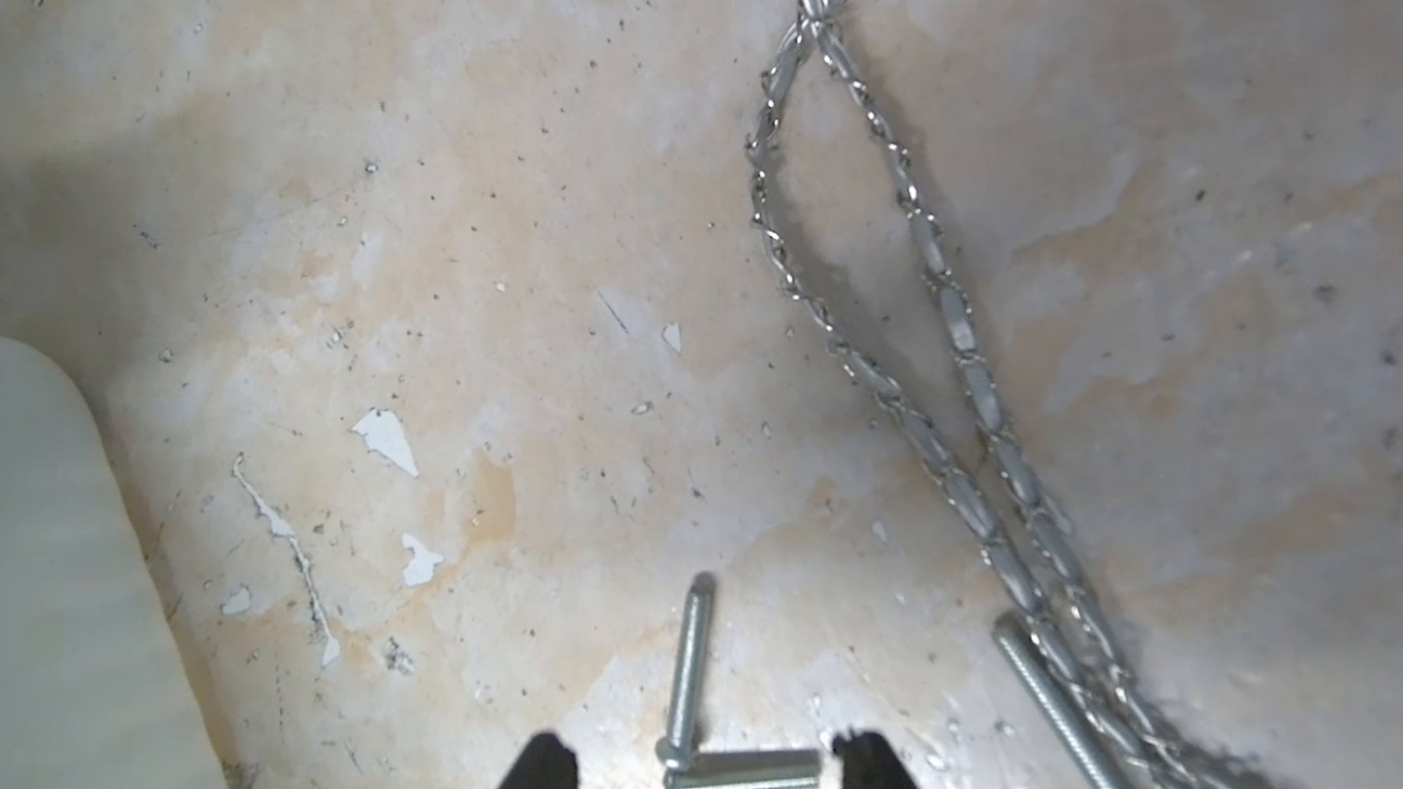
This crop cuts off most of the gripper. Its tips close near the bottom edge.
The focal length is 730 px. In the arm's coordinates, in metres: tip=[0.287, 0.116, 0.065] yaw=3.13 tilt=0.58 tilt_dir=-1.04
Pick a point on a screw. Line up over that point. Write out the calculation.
Screw: at (678, 746)
Going straight down, the gripper lands at: (754, 642)
Offset right in the picture ≈ -0.015 m
Offset up in the picture ≈ -0.020 m
Picture right, in the arm's axes = (cos(yaw), sin(yaw)) = (cos(3.13), sin(3.13)) = (-1.000, 0.012)
Picture up, in the arm's axes = (-sin(yaw), cos(yaw)) = (-0.012, -1.000)
Move = offset right · picture right + offset up · picture up = -0.015 · (-1.000, 0.012) + (-0.020) · (-0.012, -1.000) = (0.015, 0.020) m
Target = tip + move = (0.287, 0.116) + (0.015, 0.020) = (0.302, 0.136) m
Length of the move = √(0.015² + 0.020²) = 0.025 m
Lined up already (within 0.02 m)? 0.025 ≥ 0.02, so no
